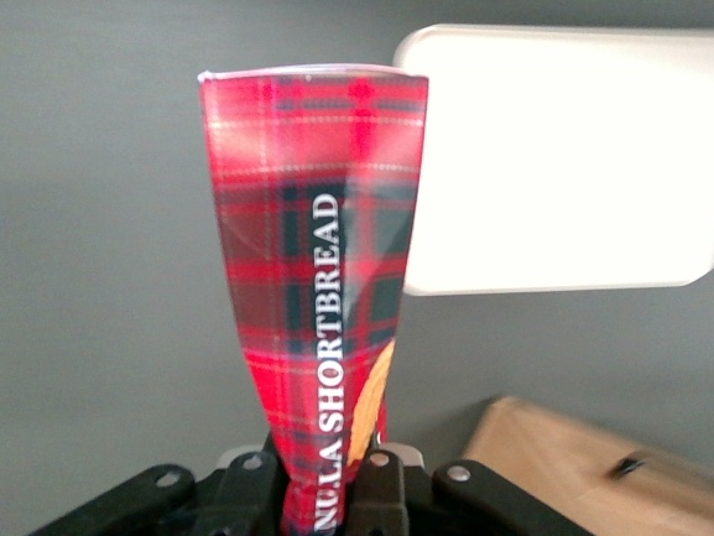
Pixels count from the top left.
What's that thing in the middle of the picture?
It is a packet of vanilla shortbread.

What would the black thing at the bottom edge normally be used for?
It is used for gripping and holding objects.

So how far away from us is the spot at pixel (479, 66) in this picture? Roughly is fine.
46 centimetres

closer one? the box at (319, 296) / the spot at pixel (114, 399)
the box at (319, 296)

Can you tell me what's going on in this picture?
A black gripper is holding a red tartan packet of shortbread above a grey surface, with a bright white rounded rectangular object and a tan object nearby.

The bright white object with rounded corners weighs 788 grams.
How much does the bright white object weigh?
It weighs 788 grams.

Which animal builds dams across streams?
The beaver

